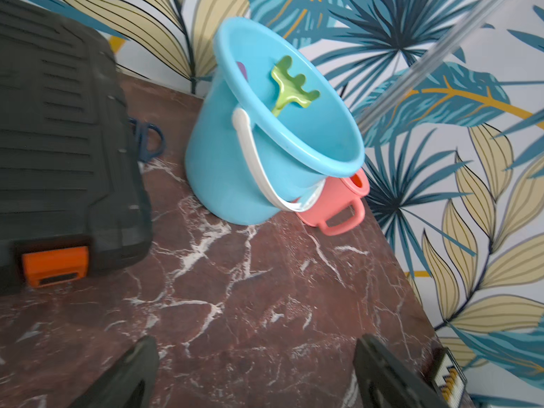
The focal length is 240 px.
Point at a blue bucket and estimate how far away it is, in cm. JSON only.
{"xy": [302, 147], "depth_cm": 21.0}
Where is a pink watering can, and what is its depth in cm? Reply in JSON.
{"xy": [344, 191], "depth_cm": 40.2}
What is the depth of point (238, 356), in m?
0.278
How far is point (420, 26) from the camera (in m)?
0.546
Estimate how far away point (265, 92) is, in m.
0.369
